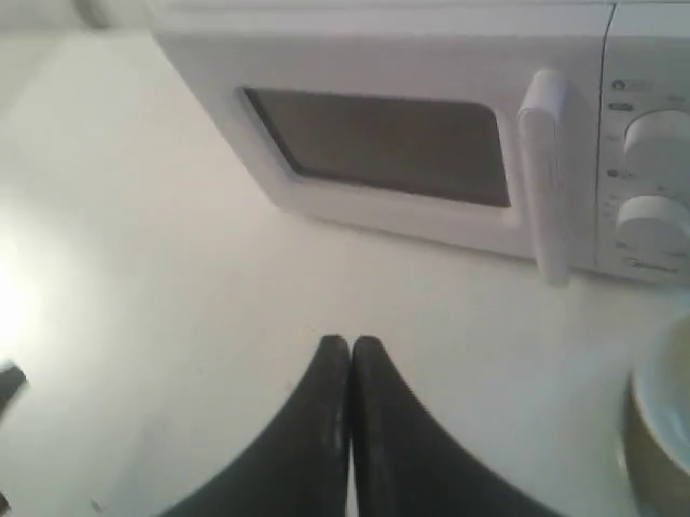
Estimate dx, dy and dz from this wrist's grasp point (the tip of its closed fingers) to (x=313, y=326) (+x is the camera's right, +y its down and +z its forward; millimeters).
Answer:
(-33, 60, 431)

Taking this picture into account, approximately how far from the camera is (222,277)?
0.632 metres

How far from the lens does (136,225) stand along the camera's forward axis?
0.742 metres

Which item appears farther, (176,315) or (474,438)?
(176,315)

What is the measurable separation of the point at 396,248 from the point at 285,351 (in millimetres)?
160

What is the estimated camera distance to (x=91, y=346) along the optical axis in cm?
63.5

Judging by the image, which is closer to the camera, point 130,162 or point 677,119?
point 677,119

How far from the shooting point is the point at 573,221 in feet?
1.307

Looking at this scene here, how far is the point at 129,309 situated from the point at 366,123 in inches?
15.63

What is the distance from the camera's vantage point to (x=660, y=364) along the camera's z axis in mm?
386

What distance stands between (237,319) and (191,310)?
0.067 m

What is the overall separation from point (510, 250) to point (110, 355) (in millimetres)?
458

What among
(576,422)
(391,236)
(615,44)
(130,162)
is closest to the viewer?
(615,44)

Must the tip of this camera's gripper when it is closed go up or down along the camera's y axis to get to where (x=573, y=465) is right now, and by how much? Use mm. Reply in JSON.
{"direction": "down", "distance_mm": 137}

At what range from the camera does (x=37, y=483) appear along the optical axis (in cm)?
54.7

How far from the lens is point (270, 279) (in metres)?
0.607

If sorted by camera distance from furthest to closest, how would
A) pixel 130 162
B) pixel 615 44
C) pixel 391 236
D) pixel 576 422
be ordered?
pixel 130 162, pixel 391 236, pixel 576 422, pixel 615 44

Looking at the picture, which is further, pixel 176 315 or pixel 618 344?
pixel 176 315

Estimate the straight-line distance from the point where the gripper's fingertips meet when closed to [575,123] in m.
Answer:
0.266

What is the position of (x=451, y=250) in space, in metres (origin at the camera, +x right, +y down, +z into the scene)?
(0.111, 0.015, 0.548)

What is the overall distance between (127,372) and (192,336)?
0.081 meters

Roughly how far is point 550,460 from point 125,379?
0.436 metres

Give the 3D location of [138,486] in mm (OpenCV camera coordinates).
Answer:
(-194, 237, 508)

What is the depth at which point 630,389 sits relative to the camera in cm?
41.2

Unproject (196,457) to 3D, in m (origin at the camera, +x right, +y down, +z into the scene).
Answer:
(-0.138, 0.208, 0.504)

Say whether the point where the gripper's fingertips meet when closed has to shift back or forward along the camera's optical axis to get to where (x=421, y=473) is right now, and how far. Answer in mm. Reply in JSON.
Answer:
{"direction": "back", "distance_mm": 52}

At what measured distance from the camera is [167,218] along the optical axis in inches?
28.70
